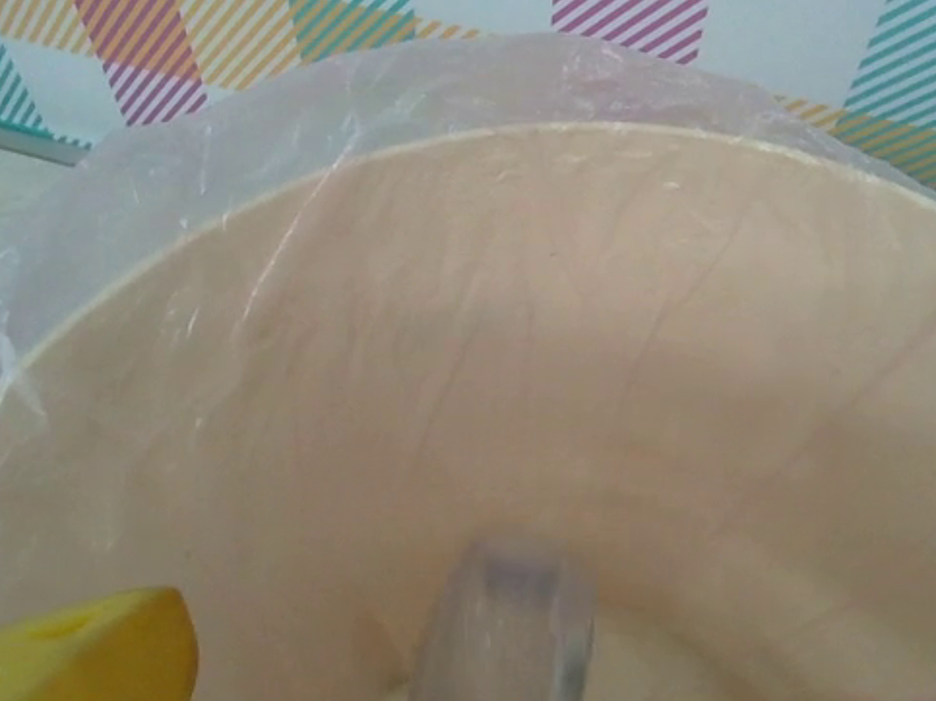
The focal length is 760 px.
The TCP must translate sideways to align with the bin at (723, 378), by 0.054 m to the right.
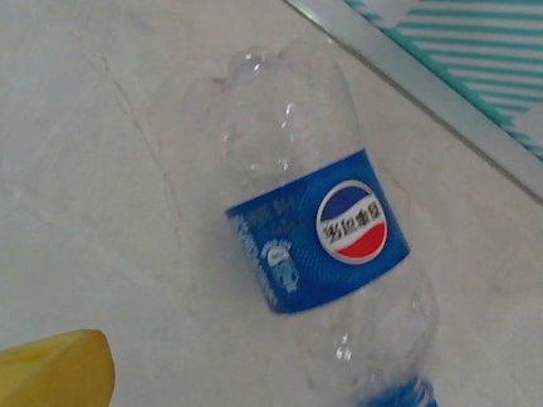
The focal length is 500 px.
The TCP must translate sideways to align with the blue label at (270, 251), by 0.022 m to the left.
